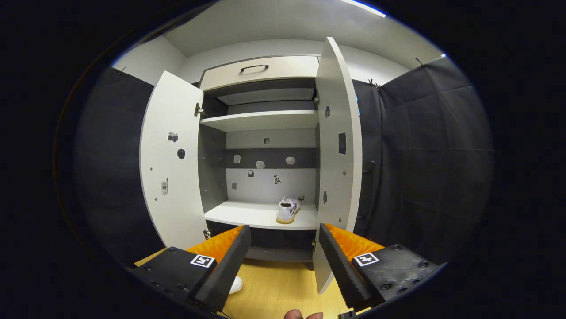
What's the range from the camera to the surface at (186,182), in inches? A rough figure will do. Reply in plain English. Along the camera's viewing axis, the surface at (186,182) is 16 inches out.
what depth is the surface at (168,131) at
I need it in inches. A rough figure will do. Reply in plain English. The surface at (168,131) appears at a camera distance of 12 inches.
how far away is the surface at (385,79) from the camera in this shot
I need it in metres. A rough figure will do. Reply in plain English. The surface at (385,79) appears at a camera distance of 0.92 metres.
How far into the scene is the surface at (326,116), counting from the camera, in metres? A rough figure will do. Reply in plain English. The distance between the lens and the surface at (326,116) is 0.34 metres.
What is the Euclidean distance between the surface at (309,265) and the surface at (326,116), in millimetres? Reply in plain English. The straight-line distance between the surface at (309,265) and the surface at (326,116) is 734 millimetres.
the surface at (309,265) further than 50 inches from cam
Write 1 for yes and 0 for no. 0
